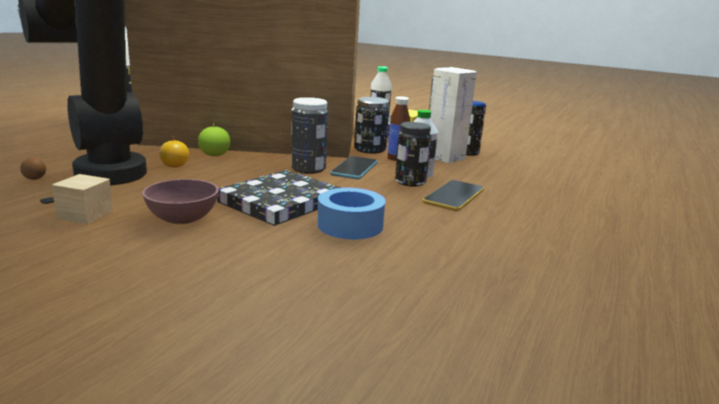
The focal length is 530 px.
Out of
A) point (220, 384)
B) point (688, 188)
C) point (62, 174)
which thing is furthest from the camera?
point (688, 188)

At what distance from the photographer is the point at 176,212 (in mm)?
826

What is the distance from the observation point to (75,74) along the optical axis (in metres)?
2.23

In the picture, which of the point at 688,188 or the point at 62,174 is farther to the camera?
the point at 688,188

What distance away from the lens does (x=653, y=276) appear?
78.4 centimetres

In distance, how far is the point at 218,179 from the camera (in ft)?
3.56

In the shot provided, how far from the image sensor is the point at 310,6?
1.17m

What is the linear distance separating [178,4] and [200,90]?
0.627 ft

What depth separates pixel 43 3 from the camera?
1.04 meters

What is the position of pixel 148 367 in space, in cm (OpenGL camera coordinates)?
(-21.2, -16.6, -53.3)

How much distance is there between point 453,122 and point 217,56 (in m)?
0.56

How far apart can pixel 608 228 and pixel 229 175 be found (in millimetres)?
740

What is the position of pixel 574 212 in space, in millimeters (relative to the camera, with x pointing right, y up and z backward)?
(413, -19, -1023)

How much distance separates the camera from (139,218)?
2.877ft

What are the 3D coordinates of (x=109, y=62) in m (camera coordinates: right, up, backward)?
(-0.440, 0.245, -0.937)

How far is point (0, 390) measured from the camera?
0.49 m

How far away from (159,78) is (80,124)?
1.020ft

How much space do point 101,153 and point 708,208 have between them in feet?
3.97

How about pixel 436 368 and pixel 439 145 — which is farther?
pixel 439 145

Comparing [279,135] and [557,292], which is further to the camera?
[279,135]

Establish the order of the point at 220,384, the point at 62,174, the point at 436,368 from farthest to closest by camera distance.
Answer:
the point at 62,174, the point at 436,368, the point at 220,384

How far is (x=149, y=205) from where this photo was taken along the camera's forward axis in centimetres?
83.3

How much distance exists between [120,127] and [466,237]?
2.196 feet
